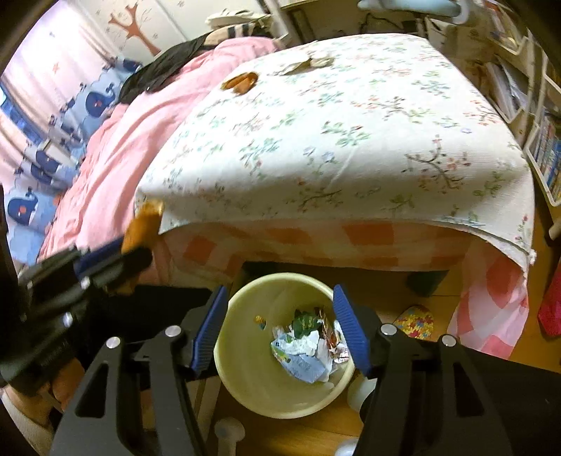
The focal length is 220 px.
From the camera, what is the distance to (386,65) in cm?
20.8

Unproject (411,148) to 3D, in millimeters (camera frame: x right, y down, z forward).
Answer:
(95, -63, 126)

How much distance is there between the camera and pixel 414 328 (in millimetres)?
345

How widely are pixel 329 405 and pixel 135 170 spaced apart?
0.614 m

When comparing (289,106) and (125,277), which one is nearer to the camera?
(125,277)

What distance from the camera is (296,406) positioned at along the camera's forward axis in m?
0.236

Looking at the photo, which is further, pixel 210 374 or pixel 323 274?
pixel 323 274

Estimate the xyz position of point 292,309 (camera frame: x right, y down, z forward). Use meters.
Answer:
(0.025, 0.158, 0.443)

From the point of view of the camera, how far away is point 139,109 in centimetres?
47.9

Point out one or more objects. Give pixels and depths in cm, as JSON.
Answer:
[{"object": "wrappers", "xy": [309, 347], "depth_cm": 39.7}, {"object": "peel", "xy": [144, 225], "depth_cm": 11.5}]

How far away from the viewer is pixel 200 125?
30.5cm

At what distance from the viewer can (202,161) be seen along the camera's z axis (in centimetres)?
22.3

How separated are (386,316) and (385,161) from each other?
1.342ft

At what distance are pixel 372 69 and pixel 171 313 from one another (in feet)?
1.580

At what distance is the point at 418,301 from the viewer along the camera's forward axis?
411mm

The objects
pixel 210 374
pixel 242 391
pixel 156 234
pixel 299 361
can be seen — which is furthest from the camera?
pixel 299 361

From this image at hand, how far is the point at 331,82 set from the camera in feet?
0.737

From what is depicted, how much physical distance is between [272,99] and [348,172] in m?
0.182
